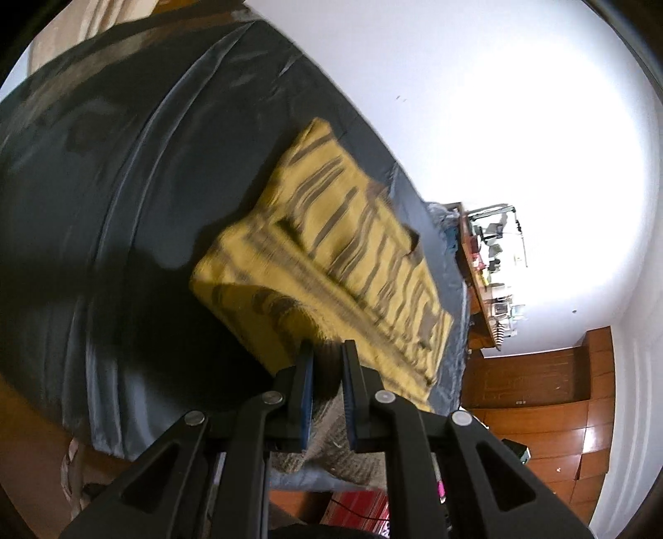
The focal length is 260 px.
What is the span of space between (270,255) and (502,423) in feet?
13.069

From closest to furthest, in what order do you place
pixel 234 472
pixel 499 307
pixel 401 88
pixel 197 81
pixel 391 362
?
pixel 234 472, pixel 197 81, pixel 391 362, pixel 401 88, pixel 499 307

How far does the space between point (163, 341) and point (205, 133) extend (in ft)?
0.756

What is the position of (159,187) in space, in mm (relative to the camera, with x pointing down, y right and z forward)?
(-92, -164, 194)

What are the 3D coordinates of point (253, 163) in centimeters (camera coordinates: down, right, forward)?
(-14.5, -9.2, 27.7)

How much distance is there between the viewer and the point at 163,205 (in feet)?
0.642

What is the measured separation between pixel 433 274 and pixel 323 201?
435 millimetres

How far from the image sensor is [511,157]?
1.265 m

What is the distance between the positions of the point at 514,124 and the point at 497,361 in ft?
12.190

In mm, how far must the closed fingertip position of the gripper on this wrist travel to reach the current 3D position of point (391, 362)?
313

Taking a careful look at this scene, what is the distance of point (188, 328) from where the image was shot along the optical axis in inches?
7.85

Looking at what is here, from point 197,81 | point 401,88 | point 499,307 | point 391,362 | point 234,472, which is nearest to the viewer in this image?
point 234,472

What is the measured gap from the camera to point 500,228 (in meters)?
1.783

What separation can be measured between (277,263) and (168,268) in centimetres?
11.8

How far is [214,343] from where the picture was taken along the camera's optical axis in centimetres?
21.4

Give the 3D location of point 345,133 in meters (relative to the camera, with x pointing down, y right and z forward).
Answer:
(-0.299, 0.034, 0.448)

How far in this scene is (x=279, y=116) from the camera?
1.063ft

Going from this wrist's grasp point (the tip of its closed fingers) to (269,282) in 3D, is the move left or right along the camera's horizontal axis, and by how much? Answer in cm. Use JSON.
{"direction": "left", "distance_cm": 6.2}

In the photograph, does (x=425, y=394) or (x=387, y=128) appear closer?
(x=425, y=394)

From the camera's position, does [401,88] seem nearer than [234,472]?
No

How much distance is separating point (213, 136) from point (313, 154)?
0.461 feet

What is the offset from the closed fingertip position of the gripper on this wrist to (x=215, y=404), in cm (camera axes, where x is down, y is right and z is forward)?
(8.0, -10.6, 7.1)

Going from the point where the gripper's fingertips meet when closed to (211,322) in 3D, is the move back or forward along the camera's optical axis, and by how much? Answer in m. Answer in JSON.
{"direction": "forward", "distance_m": 0.085}

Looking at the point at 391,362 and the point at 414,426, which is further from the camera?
the point at 391,362

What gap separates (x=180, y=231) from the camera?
0.206 meters

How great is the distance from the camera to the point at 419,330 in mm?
474

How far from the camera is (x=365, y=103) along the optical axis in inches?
52.34
